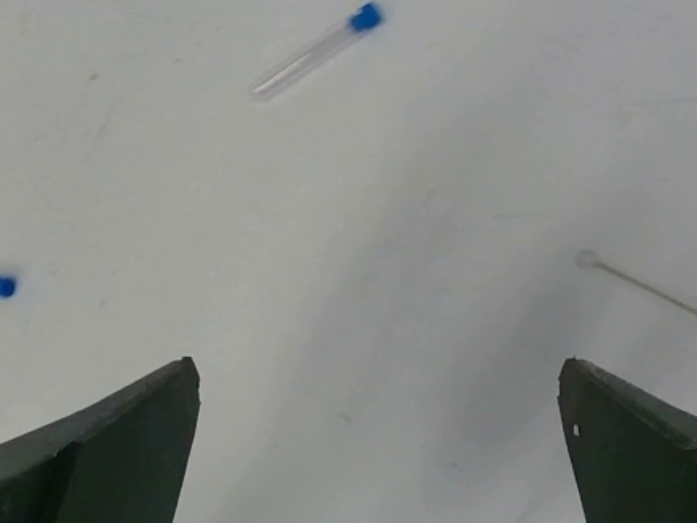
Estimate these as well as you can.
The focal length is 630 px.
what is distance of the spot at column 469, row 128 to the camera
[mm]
347 millimeters
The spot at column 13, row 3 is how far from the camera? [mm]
434 millimeters
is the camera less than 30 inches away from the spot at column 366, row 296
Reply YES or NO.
YES
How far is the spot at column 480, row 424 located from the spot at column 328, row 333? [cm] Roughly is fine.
9 centimeters
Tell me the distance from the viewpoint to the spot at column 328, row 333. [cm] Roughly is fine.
34 centimeters
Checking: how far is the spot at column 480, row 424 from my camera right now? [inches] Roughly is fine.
12 inches
